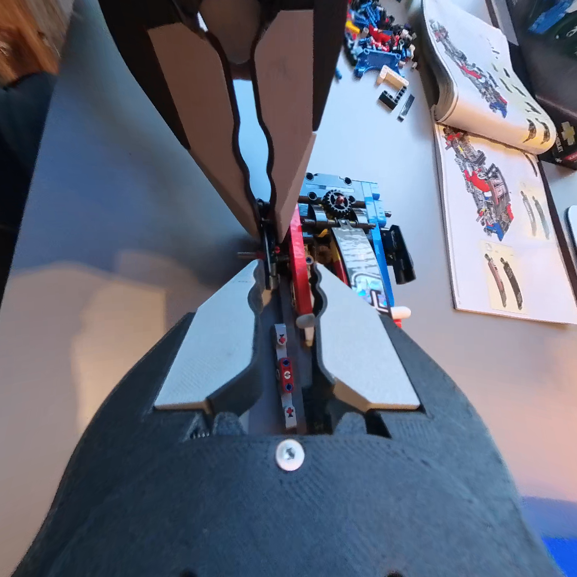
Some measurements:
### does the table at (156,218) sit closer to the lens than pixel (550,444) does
Yes

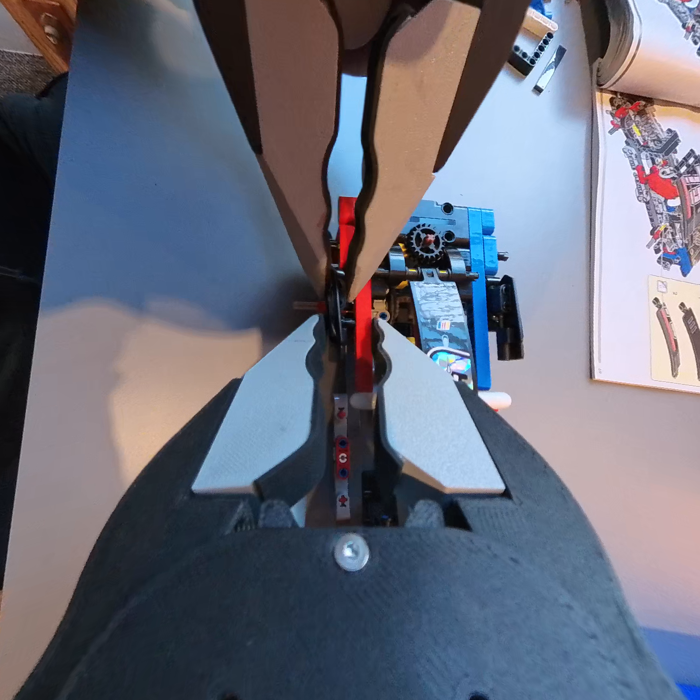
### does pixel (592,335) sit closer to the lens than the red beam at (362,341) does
No

